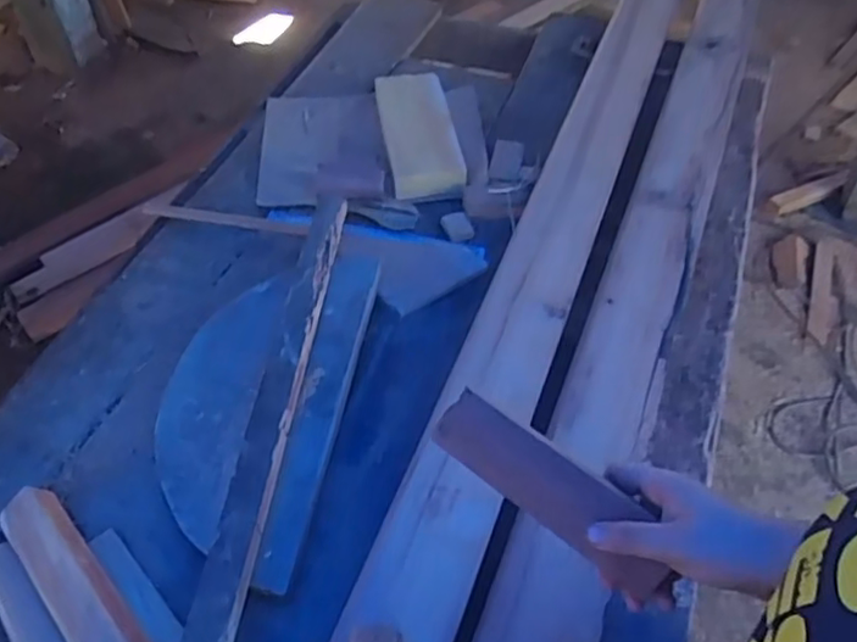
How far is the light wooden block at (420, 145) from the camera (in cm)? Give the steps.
Opposite edges: (408, 73), (433, 197)
Physical span ≈ 19.6 cm
Apparent span = √((433 − 408)² + (197 − 73)²) = 126 px
Focal length ≈ 730 px
Depth = focal length × physical span ÷ apparent span = 730 × 19.6 ÷ 126 = 113.6 cm
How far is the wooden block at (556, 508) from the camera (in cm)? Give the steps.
Opposite edges: (452, 403), (671, 581)
Physical span ≈ 20.3 cm
Apparent span = √((671 − 452)² + (581 − 403)²) = 282 px
Depth = focal length × physical span ÷ apparent span = 730 × 20.3 ÷ 282 = 52.5 cm
